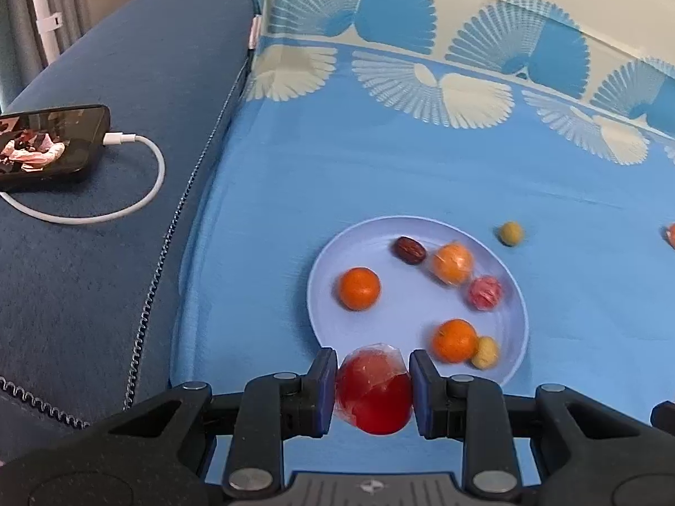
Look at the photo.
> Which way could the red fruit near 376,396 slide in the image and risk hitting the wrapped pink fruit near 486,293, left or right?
right
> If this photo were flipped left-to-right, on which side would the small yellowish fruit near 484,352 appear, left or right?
left
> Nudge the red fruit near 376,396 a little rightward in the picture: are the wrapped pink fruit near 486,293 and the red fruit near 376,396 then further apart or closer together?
closer together
